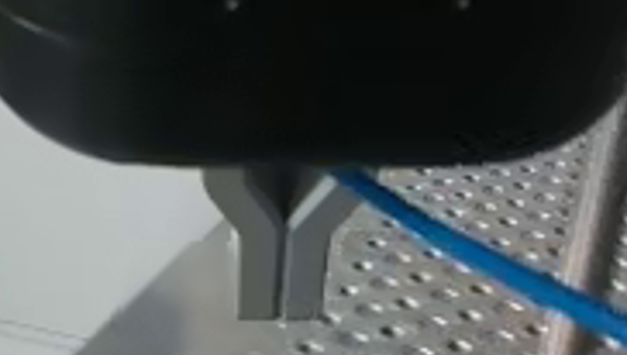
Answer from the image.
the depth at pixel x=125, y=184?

138.3 cm

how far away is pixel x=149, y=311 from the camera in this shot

32.1 cm

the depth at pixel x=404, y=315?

33.0 cm

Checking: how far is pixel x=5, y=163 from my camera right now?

143.2 cm

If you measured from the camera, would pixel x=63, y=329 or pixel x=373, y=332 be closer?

Pixel x=373, y=332

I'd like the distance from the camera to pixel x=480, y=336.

32.3 cm

